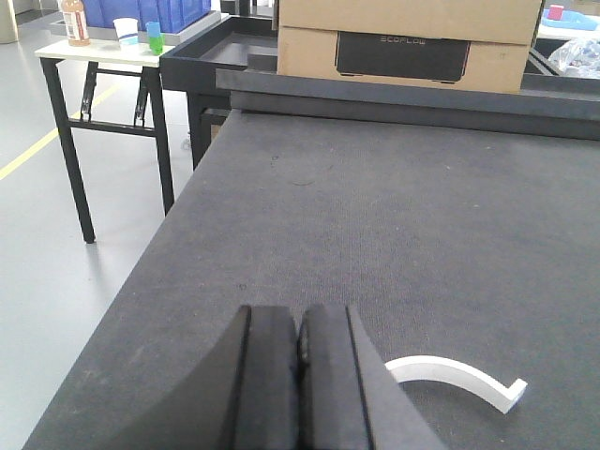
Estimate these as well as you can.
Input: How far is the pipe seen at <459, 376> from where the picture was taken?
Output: 0.408m
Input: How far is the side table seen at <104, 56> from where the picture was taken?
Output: 1.356m
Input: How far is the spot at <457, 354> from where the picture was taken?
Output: 0.446m
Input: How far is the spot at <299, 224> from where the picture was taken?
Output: 0.621m
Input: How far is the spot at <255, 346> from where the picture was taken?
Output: 0.092m
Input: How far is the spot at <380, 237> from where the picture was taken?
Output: 0.601m
